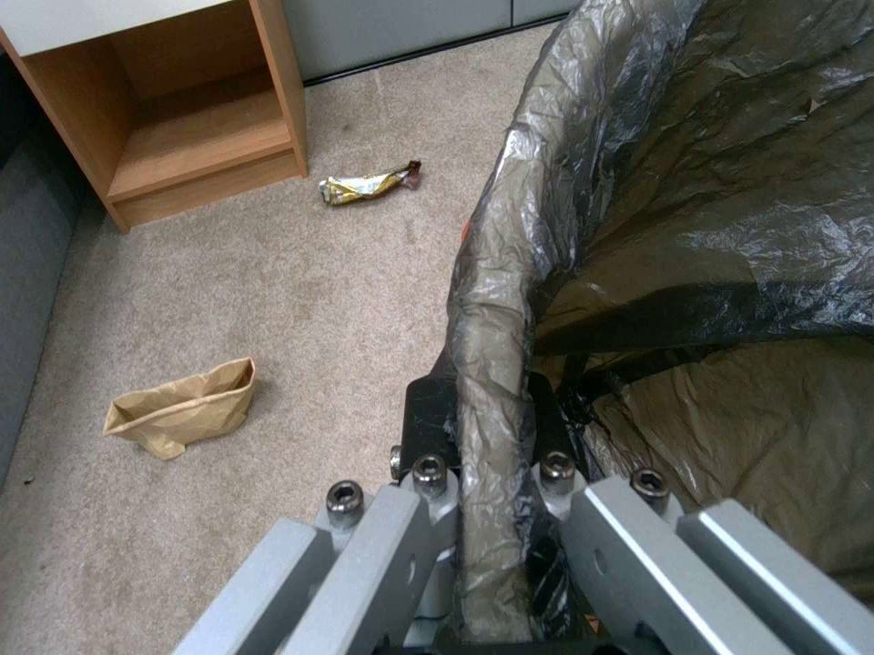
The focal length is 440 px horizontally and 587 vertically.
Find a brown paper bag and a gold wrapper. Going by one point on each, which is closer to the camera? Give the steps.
Brown paper bag: pixel (187, 410), depth ~ 64.2 cm
Gold wrapper: pixel (338, 189), depth ~ 91.9 cm
Comparison: 64.2 < 91.9
Closer to the camera: brown paper bag
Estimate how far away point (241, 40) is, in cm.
108.5
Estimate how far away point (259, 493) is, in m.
0.631
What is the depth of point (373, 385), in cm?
69.9
